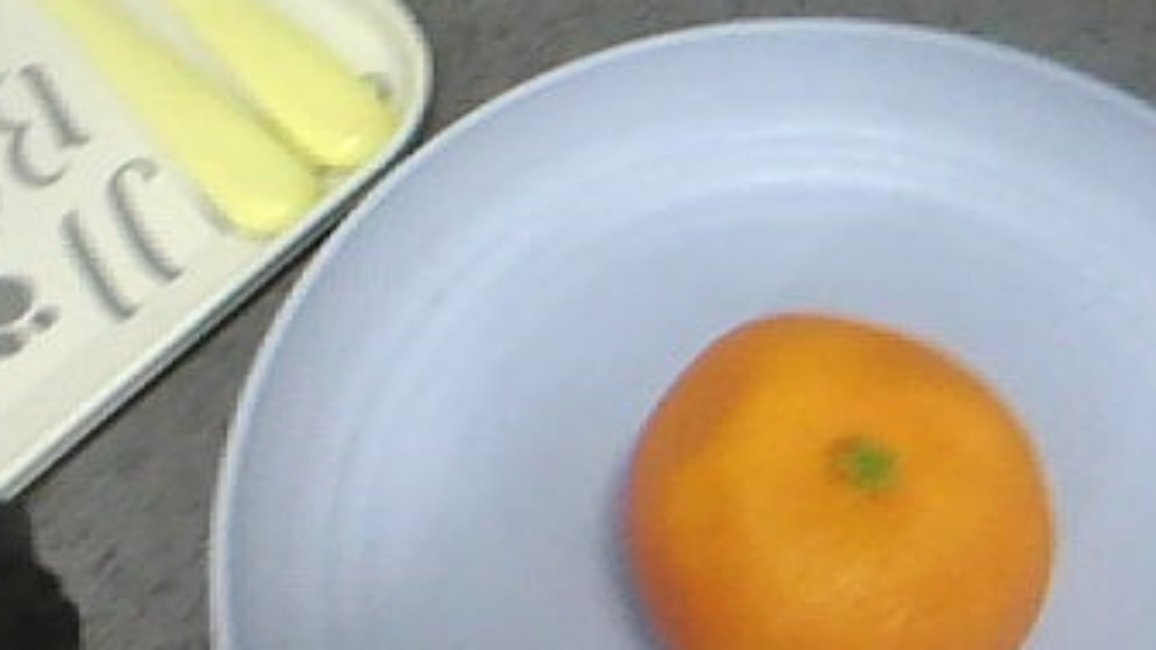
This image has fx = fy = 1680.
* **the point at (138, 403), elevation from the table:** 0.0 centimetres.
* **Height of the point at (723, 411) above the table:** 5.7 centimetres.
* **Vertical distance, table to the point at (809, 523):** 6.0 centimetres.
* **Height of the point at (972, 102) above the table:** 2.1 centimetres.
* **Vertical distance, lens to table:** 30.8 centimetres.
